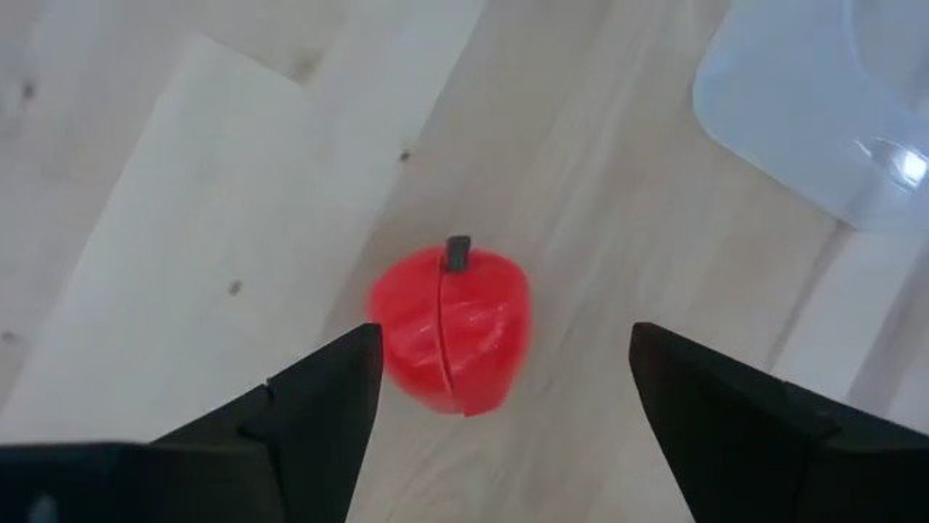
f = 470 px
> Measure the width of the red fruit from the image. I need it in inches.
The true width of the red fruit is 2.2 inches.
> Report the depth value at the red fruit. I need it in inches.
The scene depth at the red fruit is 5.8 inches.
